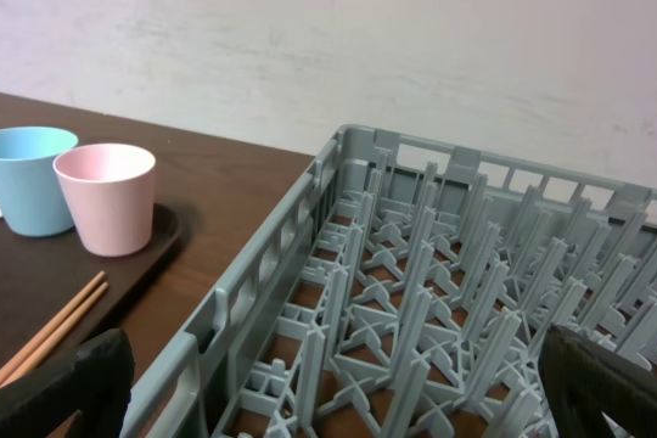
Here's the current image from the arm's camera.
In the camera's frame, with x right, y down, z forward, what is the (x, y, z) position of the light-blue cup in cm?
(-26.0, -4.0, 31.0)
